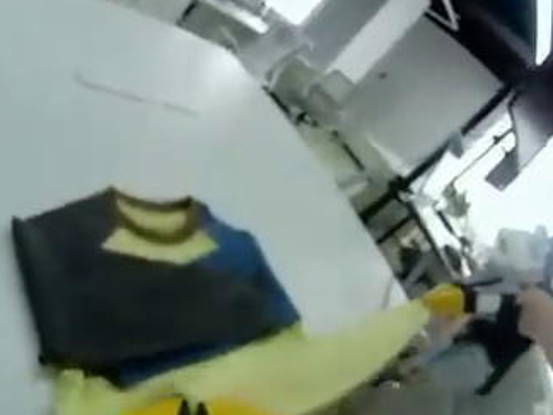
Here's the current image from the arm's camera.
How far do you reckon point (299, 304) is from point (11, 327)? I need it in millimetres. It's about 395 millimetres.
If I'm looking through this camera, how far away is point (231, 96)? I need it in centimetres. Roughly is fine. It's 97 centimetres away.
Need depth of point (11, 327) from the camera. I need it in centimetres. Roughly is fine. Around 22 centimetres.
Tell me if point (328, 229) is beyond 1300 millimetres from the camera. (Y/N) N
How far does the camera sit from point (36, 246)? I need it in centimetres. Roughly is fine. The camera is 27 centimetres from point (36, 246).
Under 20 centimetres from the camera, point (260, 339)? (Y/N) N
